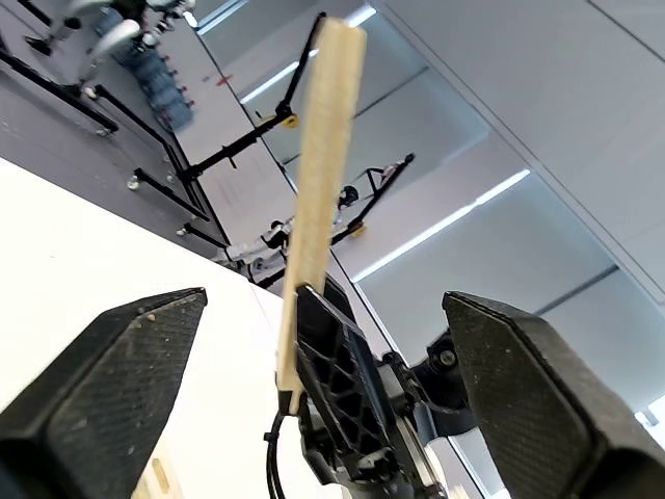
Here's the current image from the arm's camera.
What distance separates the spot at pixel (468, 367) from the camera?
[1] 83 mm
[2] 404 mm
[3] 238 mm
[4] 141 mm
1
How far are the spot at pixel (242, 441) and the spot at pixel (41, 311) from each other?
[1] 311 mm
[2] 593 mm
1
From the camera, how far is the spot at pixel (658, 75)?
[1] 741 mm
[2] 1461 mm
2
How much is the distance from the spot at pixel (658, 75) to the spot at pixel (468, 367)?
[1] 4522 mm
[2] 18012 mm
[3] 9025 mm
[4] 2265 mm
4
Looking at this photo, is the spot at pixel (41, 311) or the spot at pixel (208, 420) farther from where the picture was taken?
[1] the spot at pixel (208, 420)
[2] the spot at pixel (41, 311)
1
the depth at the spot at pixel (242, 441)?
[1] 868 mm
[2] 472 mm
2
